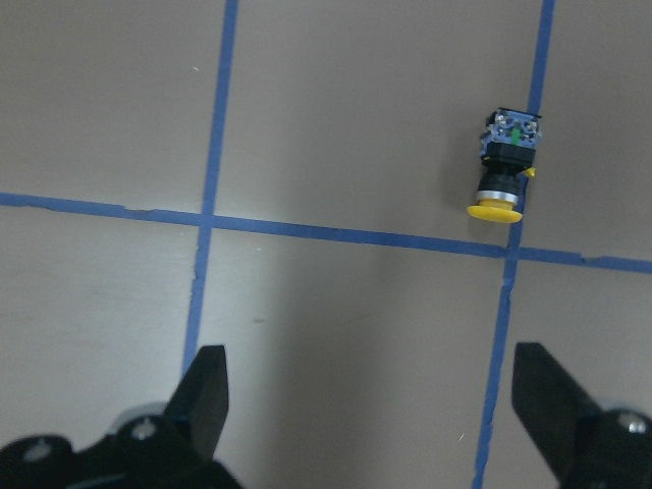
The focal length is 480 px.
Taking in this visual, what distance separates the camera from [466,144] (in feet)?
1.214

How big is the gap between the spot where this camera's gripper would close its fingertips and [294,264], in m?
0.216

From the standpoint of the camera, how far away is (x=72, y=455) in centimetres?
10.0

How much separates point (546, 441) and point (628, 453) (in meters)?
0.032

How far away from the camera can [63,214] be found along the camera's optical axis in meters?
0.366

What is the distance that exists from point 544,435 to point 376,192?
26.3 cm

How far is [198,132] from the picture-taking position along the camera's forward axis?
1.198 feet

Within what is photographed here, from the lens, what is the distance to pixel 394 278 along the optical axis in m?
0.371

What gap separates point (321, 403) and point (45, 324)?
0.734 feet

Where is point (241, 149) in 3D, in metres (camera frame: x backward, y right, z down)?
(-0.366, -0.071, -0.072)

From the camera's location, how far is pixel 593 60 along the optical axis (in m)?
0.368

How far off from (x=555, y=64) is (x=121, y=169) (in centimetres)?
34.4

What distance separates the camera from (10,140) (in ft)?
1.193

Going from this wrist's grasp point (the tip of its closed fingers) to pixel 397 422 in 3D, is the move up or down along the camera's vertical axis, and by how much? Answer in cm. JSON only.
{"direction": "down", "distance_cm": 10.3}

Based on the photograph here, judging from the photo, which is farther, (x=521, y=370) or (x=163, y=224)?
(x=163, y=224)

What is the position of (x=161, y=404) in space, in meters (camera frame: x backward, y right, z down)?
(-0.372, -0.135, 0.127)

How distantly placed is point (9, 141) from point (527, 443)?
0.467 m

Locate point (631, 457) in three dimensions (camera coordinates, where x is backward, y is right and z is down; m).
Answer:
(-0.090, 0.056, 0.041)

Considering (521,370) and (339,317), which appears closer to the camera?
(521,370)

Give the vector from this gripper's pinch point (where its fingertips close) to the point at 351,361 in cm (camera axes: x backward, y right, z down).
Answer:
(-21.4, 0.2, 5.4)

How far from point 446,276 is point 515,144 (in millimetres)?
110

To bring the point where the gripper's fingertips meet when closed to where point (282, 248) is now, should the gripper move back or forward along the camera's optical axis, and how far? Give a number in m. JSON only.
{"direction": "forward", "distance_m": 0.210}

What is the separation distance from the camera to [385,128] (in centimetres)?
36.7

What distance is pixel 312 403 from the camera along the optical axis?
373 millimetres
